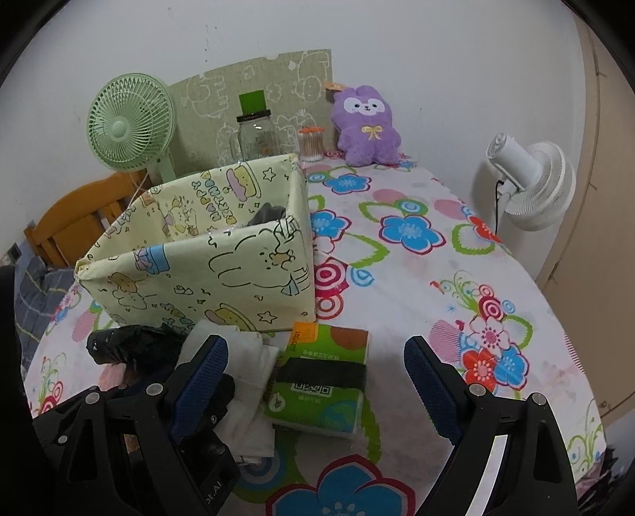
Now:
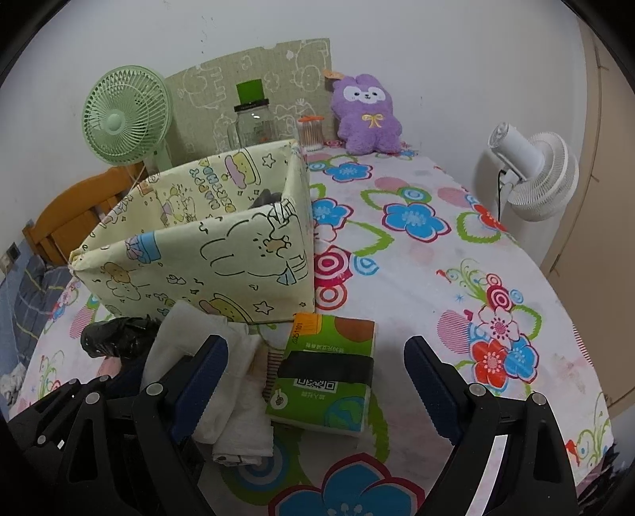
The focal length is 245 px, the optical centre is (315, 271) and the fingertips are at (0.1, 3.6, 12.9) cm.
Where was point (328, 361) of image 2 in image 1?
[323, 367]
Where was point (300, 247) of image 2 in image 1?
[303, 260]
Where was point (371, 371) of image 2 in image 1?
[364, 377]
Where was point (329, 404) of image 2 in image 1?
[324, 407]
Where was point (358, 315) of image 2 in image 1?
[353, 325]
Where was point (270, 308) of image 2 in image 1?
[273, 317]
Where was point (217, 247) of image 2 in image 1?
[225, 260]
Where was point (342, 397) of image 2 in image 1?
[337, 401]
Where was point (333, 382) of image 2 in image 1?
[328, 387]
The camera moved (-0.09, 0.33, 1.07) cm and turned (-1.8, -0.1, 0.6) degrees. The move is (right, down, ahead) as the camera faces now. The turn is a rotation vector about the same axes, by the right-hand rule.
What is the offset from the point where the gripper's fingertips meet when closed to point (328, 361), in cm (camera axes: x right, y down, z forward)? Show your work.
Same point in image 1: (323, 367)
Lens distortion: small
Corrected for the turn = (323, 367) rotated by (1.8, 0.1, -0.6) degrees = (324, 358)
Shift in x = 324 - 328 = -4 px, too small to triangulate
Depth by eye ≈ 13.2 cm
Right of the camera ≈ 0.7 cm
Down from the camera ≈ 5.0 cm
Offset = (right, down, depth) - fingertips = (0.7, 5.0, 13.2) - (0.1, 3.6, 12.9) = (0.6, 1.4, 0.3) cm
If I closed now, would that point be between the fingertips? maybe
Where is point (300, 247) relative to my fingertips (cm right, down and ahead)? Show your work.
Same point in image 1: (303, 260)
Lens distortion: small
Corrected for the turn = (303, 260) rotated by (1.8, 0.1, -0.6) degrees = (303, 252)
Shift in y = 252 - 247 = 5 px, too small to triangulate
Depth by eye ≈ 13.6 cm
Right of the camera = (x - centre x) × depth / focal length = (300 - 315) × 13.6 / 245 = -0.8 cm
Down from the camera = (y - centre y) × depth / focal length = (247 - 271) × 13.6 / 245 = -1.3 cm
Offset = (right, down, depth) - fingertips = (-0.8, -1.3, 13.6) - (0.1, 3.6, 12.9) = (-0.9, -4.9, 0.7) cm
If I closed now, would that point be between the fingertips? no
